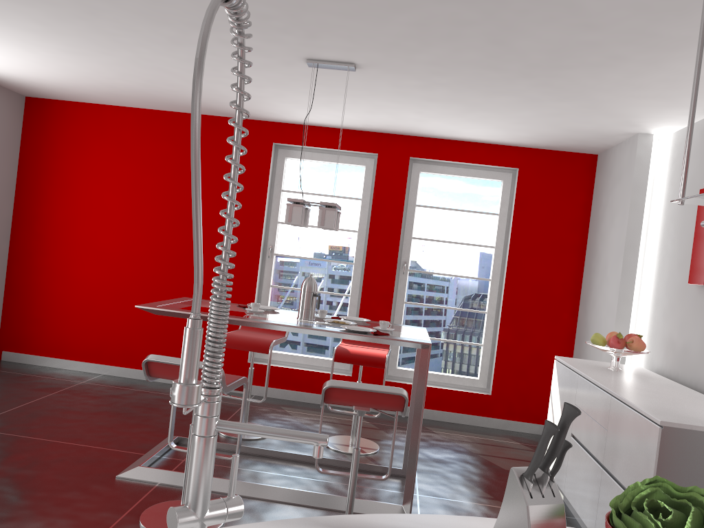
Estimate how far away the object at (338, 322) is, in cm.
376.6
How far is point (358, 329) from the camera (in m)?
3.521
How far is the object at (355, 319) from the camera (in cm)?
405.0
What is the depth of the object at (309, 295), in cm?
379.2
